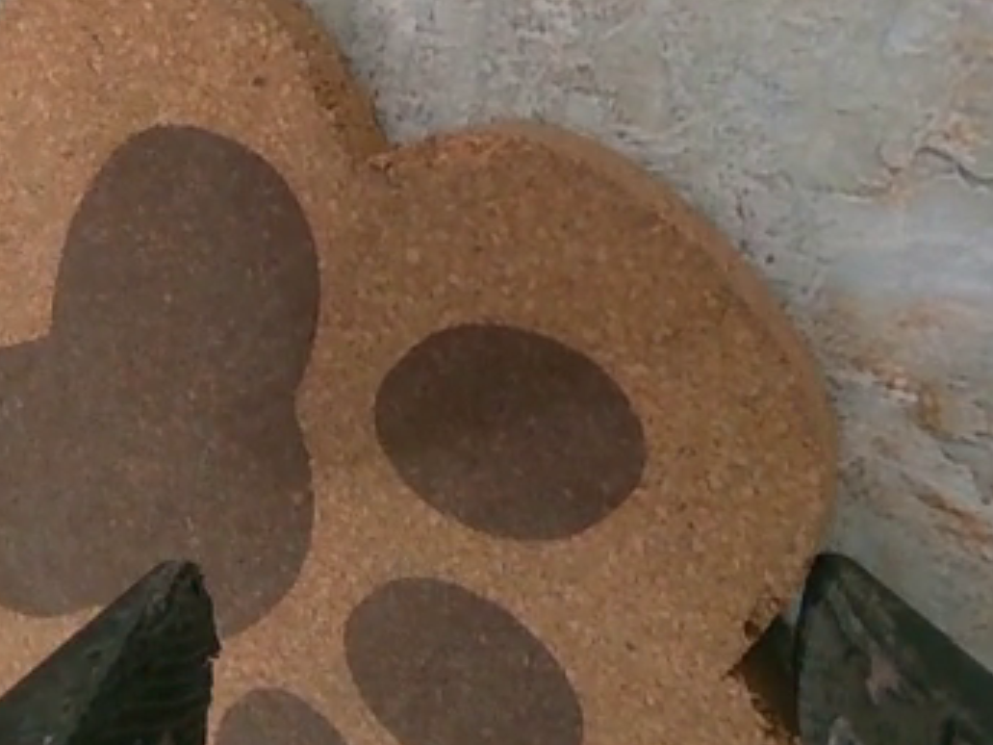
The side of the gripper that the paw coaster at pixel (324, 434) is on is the left.
